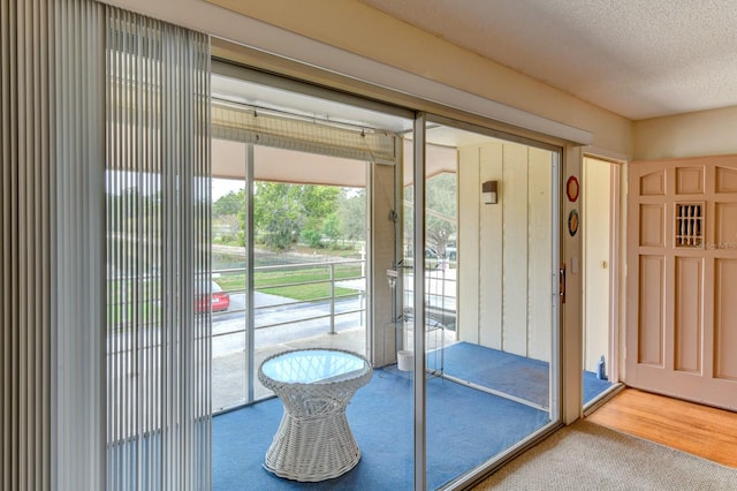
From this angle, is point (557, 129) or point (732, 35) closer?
point (732, 35)

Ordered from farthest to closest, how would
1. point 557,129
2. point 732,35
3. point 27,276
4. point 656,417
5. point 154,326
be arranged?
point 656,417
point 557,129
point 732,35
point 154,326
point 27,276

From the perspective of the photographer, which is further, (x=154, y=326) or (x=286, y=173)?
(x=286, y=173)

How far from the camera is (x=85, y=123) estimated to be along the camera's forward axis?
114cm

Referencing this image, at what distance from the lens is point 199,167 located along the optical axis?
1342mm

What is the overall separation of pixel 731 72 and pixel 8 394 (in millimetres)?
3729

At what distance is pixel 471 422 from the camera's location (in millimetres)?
2875

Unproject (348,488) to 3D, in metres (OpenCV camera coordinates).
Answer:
(-0.11, 1.31, 2.33)

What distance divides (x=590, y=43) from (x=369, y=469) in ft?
8.41

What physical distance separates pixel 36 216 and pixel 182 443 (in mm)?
754

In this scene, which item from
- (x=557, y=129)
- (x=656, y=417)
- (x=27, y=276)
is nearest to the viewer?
(x=27, y=276)

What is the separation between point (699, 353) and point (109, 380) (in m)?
4.12

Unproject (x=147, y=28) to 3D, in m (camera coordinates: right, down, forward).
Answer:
(-0.63, -0.62, 1.23)

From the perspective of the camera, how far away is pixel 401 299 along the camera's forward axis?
111 inches

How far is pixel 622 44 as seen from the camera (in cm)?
218

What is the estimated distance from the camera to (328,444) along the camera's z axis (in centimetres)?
246

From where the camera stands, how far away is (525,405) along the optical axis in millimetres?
3156

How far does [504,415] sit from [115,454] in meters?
2.54

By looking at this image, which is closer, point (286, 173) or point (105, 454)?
point (105, 454)

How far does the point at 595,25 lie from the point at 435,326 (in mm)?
1780

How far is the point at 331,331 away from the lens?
3.27 metres

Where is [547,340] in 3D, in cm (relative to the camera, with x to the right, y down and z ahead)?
(135, 72, 326)

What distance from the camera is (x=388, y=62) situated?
187 centimetres
